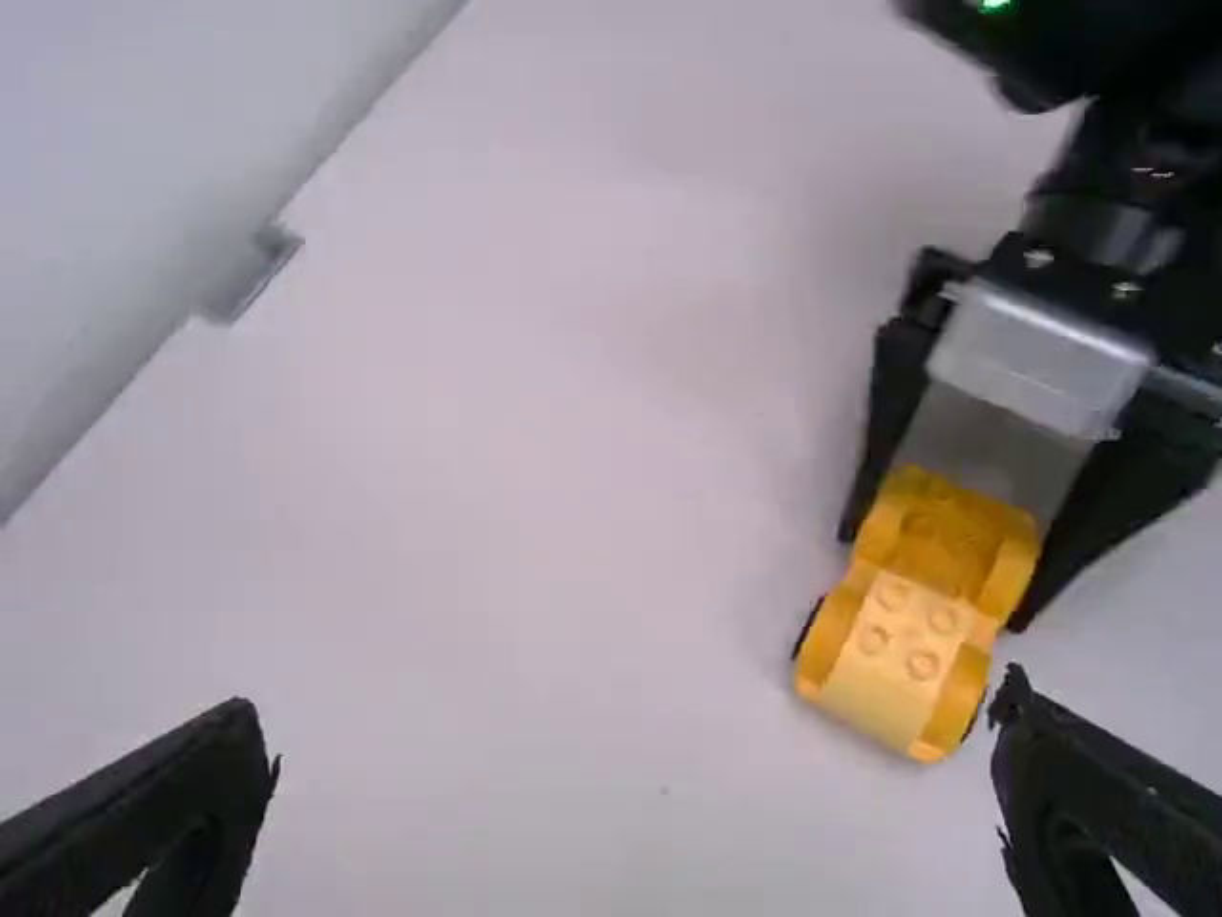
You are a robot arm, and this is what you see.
Sanity check: how long is the yellow block located at (892,658) really (centimeters)? Number only.
9.2
